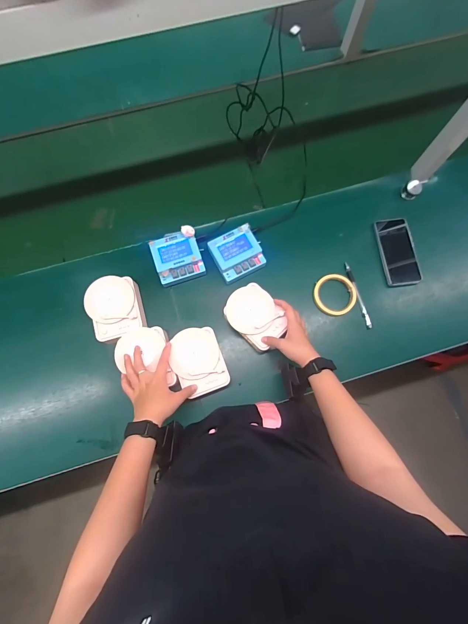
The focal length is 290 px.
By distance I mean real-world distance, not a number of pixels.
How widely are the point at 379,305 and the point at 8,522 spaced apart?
1593 mm

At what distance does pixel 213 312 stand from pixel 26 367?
42.1cm

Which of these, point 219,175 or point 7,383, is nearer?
point 7,383

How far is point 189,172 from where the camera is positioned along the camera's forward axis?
754 mm

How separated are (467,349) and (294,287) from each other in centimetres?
90.1

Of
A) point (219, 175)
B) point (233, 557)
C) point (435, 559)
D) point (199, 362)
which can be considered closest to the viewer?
point (233, 557)

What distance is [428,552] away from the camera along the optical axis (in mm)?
228

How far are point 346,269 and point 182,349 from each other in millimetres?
418

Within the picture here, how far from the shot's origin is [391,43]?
74.5 cm

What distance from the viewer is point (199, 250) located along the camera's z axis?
639 mm

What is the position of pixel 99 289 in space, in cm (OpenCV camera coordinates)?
(-28.6, -4.7, 60.6)

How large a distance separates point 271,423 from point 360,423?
0.431 feet

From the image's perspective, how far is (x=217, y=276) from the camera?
0.66 metres

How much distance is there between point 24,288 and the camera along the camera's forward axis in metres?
0.66

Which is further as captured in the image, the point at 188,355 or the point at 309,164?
the point at 309,164

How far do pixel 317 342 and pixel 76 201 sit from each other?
686 millimetres

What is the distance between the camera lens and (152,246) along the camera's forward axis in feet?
2.07

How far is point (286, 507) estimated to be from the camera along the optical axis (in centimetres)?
23.2

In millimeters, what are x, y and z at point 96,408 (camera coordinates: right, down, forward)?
(-287, 200, 595)

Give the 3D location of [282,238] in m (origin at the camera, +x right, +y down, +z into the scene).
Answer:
(0.115, -0.173, 0.674)

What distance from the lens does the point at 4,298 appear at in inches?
25.80

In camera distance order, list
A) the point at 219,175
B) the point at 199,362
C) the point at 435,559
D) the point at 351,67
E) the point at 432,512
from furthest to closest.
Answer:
the point at 351,67
the point at 219,175
the point at 199,362
the point at 432,512
the point at 435,559

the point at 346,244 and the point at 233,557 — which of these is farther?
the point at 346,244
